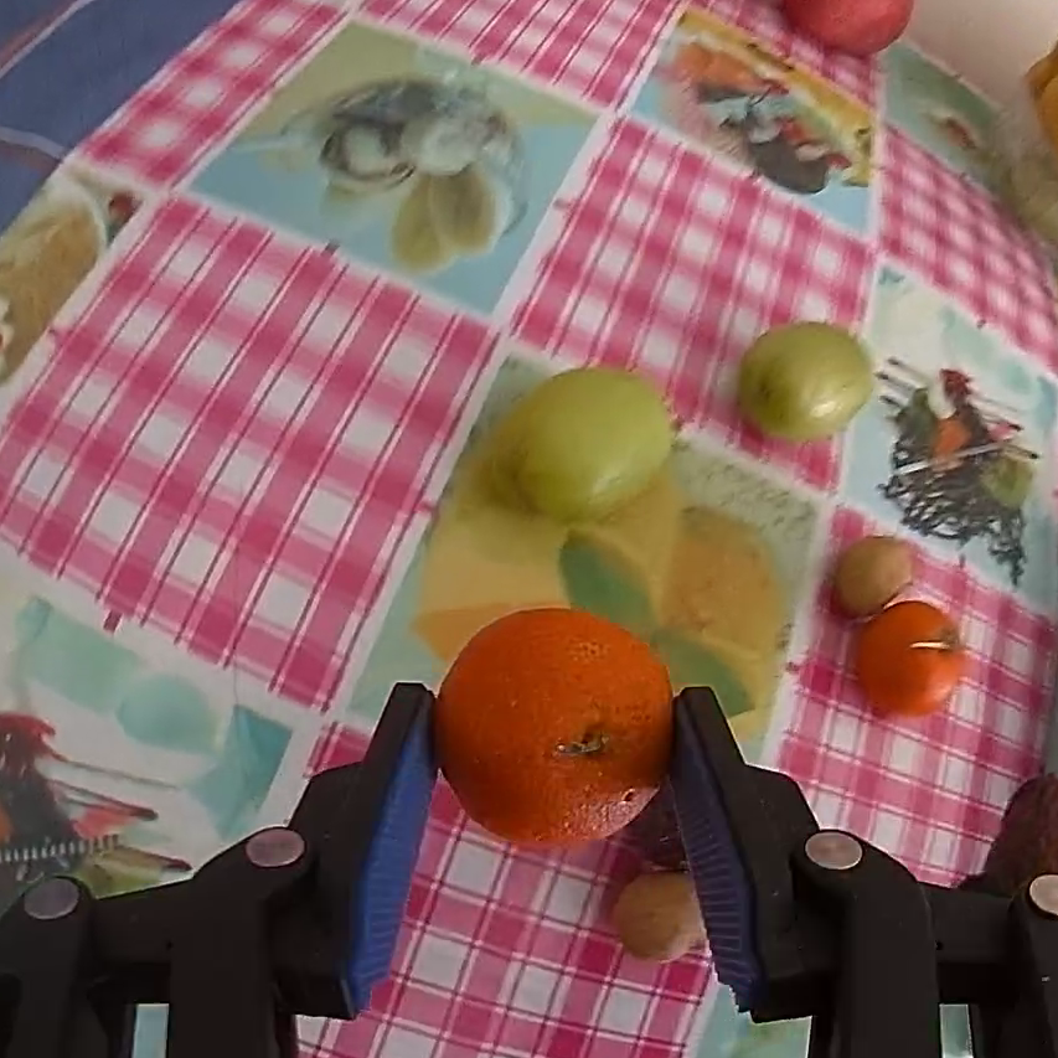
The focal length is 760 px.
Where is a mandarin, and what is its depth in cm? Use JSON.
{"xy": [555, 724], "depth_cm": 10.4}
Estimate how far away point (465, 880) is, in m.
0.17
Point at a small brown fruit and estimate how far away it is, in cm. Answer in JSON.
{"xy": [657, 920], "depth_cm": 16.2}
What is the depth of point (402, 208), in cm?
23.8
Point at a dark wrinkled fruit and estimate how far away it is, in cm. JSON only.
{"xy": [1051, 831], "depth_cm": 14.3}
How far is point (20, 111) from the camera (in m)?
0.21
